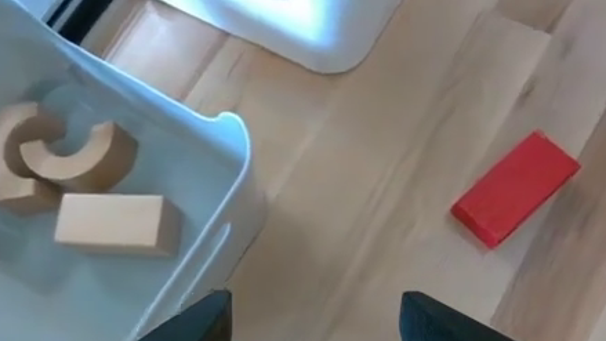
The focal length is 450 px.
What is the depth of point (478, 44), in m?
0.27
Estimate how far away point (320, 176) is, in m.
0.27
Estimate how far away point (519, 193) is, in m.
0.23
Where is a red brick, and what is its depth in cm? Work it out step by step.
Position in the image: (514, 188)
Edge pixels: (469, 231), (558, 146)
Size in the image = √((558 − 469)² + (231 − 146)²) = 123 px
Real size ≈ 6.4 cm
Distance = focal length × real size / size in the image = 450 × 6.4 / 123 = 23.4 cm
